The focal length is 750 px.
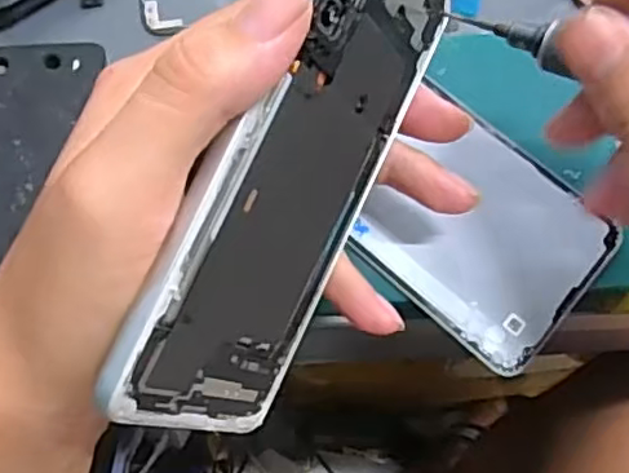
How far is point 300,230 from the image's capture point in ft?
0.72

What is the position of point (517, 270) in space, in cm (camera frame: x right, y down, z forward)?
(7.2, 1.1, 27.1)

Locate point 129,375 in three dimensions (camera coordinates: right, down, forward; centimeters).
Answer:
(-4.4, 3.3, 18.0)

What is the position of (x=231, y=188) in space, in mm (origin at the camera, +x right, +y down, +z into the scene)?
(-21, -12, 185)

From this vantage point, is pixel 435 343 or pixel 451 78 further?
pixel 435 343

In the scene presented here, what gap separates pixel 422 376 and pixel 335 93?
31.14 inches

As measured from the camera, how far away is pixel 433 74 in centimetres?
29.3

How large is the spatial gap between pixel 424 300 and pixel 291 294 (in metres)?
0.06

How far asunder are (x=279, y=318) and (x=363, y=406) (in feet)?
2.50

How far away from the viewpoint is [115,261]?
0.17 meters

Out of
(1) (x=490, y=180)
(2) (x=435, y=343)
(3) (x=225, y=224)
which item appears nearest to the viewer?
(3) (x=225, y=224)

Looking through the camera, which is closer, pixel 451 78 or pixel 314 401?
pixel 451 78

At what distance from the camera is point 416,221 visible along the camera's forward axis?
0.27m

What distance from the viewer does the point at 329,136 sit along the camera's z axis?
214 mm

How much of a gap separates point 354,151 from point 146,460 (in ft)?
1.82

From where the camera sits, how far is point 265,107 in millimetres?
184

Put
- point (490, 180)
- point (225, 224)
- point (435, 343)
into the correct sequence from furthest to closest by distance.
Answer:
point (435, 343)
point (490, 180)
point (225, 224)

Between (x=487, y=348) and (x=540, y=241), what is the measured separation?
0.04m

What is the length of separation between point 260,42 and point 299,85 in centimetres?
2.4

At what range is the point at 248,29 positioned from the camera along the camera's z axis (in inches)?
6.74

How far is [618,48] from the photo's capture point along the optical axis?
0.20 metres

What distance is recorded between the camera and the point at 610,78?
0.644 ft
